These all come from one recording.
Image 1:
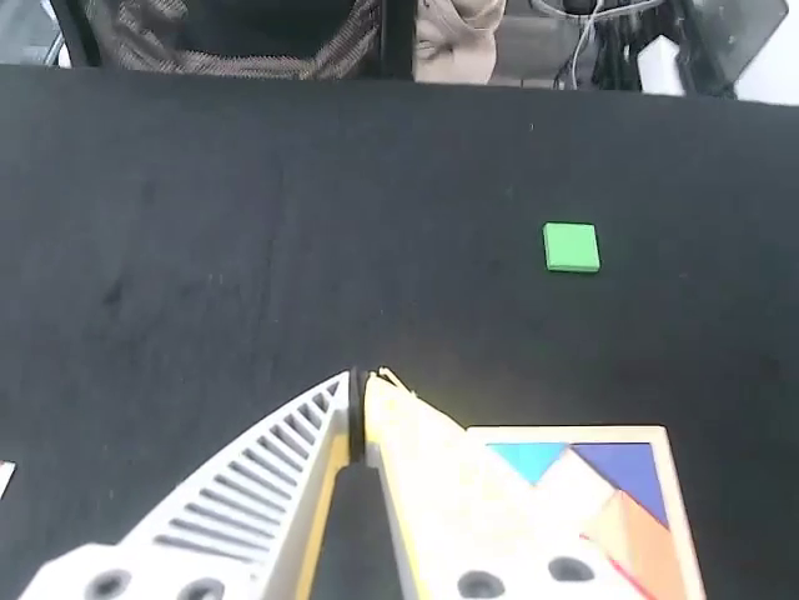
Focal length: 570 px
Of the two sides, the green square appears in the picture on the right.
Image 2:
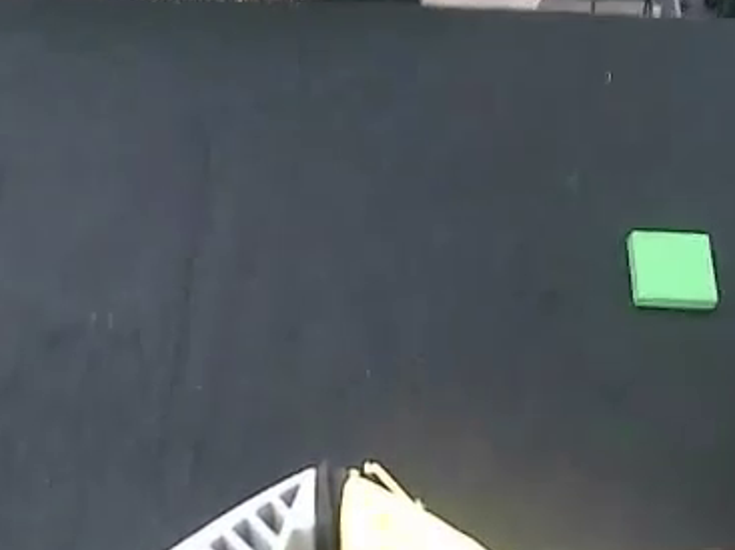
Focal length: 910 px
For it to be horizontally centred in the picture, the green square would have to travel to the left.
